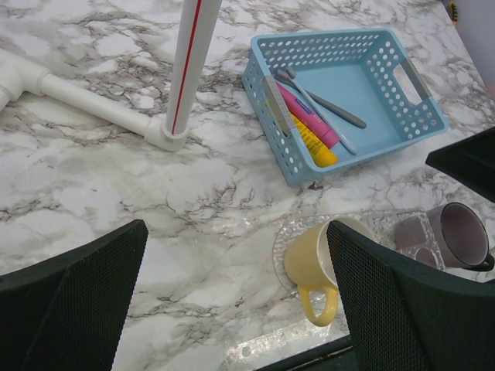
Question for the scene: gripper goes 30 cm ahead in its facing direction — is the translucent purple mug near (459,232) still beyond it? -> No.
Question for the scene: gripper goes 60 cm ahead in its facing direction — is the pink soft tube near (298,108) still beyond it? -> No.
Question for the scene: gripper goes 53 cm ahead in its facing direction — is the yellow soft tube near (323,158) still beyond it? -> No.
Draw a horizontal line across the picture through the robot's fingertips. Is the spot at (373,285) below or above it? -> In the picture, the spot at (373,285) is below the robot's fingertips.
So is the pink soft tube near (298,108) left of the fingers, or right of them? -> Pretty sure it's right.
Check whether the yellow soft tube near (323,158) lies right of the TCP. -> Yes.
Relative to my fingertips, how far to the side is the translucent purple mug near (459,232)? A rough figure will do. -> 32 cm to the right, more or less.
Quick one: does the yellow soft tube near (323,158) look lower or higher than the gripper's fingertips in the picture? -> The yellow soft tube near (323,158) is higher in the picture.
